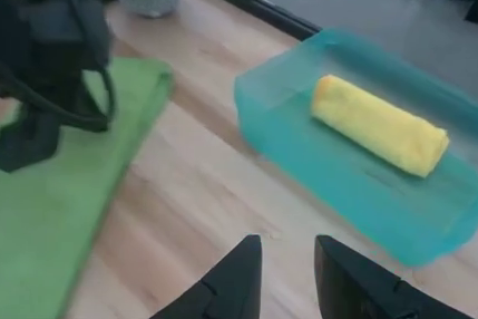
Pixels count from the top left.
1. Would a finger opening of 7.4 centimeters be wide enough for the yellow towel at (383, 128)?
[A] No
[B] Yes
B
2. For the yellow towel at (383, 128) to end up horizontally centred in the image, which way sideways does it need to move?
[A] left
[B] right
A
